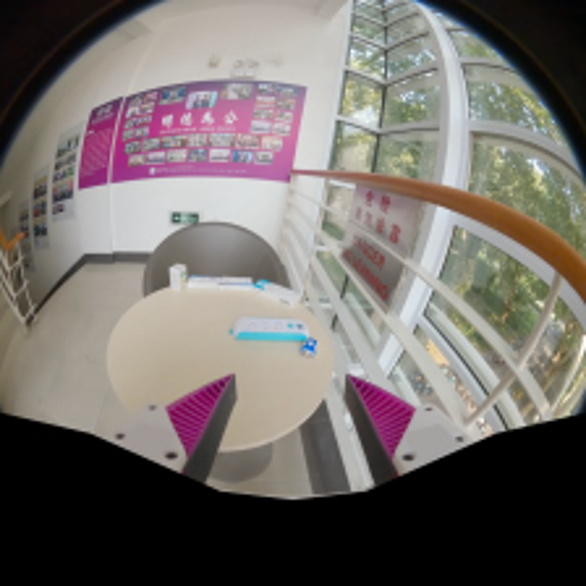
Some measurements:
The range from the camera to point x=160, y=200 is 82 inches.
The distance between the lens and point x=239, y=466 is 34 inches.
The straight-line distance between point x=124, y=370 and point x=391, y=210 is 31 inches.
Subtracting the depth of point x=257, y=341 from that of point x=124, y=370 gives -7 inches.
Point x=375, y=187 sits 24 inches from the camera.
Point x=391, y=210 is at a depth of 22 inches.
